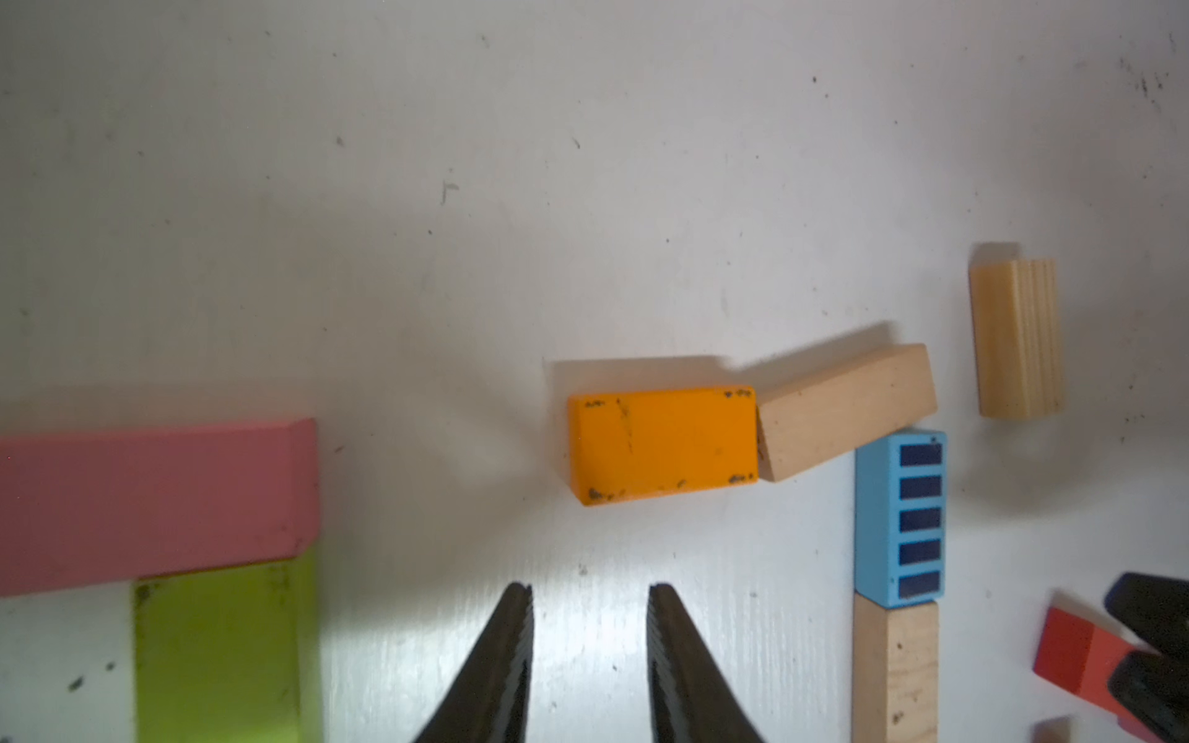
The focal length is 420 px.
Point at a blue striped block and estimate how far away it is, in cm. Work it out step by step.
Position in the image: (898, 462)
Edges: (855, 518), (944, 519)
Size in the image = sqrt((944 - 855)^2 + (519 - 518)^2) = 89 px
Actual size ≈ 3.1 cm
Distance = focal length * actual size / size in the image = 420 * 3.1 / 89 = 14.6 cm
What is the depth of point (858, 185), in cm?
15.7
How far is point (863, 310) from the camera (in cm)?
15.8
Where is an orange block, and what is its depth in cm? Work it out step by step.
Position in the image: (654, 444)
Edges: (570, 451), (756, 440)
Size in the image = sqrt((756 - 570)^2 + (451 - 440)^2) = 186 px
Actual size ≈ 5.8 cm
Distance = focal length * actual size / size in the image = 420 * 5.8 / 186 = 13.1 cm
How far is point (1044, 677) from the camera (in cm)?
18.3
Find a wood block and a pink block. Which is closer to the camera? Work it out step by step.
Wood block: pixel (844, 406), depth ≈ 14.0 cm
Pink block: pixel (117, 504), depth ≈ 8.5 cm
Compare the depths: 8.5 < 14.0
Closer: pink block
